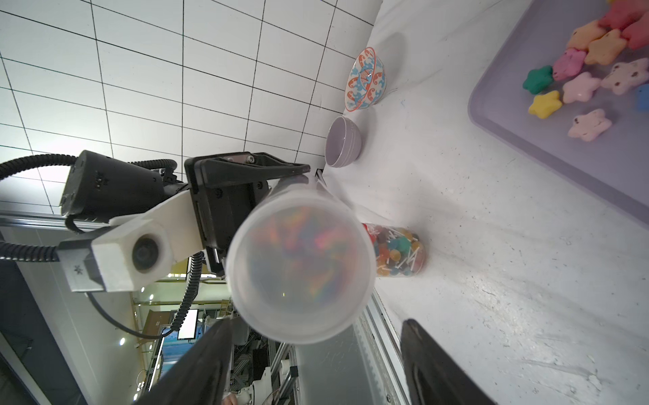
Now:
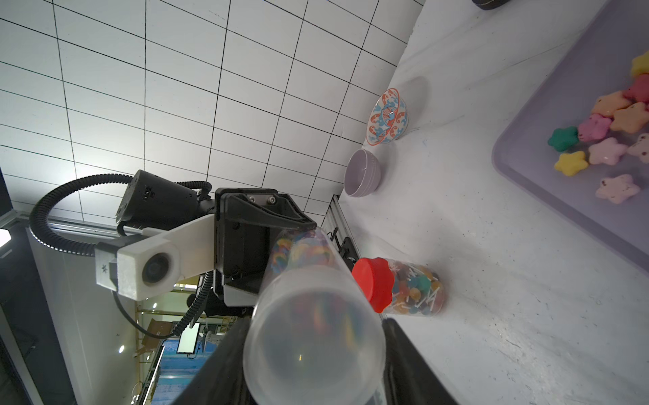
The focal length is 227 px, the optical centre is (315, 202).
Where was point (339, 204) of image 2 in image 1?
[322, 177]
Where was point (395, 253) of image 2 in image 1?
[377, 219]
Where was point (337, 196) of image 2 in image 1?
[320, 170]
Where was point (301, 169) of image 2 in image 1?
[281, 144]
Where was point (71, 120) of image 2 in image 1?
[20, 104]
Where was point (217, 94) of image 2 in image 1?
[182, 66]
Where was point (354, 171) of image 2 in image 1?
[334, 141]
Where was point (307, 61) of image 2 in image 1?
[277, 24]
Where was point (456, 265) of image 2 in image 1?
[435, 224]
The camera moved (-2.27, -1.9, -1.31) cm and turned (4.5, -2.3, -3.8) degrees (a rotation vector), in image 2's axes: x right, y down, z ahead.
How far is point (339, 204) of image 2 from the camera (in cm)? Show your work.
In image 1: (322, 177)
Lens distortion: small
With the camera's turn undone = (322, 177) rotated by (-4.5, 2.3, 3.8) degrees = (332, 196)
Parallax in y = 196 - 204 = -8 px, too small to triangulate
Estimated depth ≈ 78.8 cm
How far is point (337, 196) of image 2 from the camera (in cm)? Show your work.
In image 1: (320, 170)
Lens distortion: small
With the camera's turn undone = (320, 170) rotated by (-4.5, 2.3, 3.8) degrees = (331, 189)
Parallax in y = 189 - 196 = -7 px, too small to triangulate
Estimated depth ≈ 82.3 cm
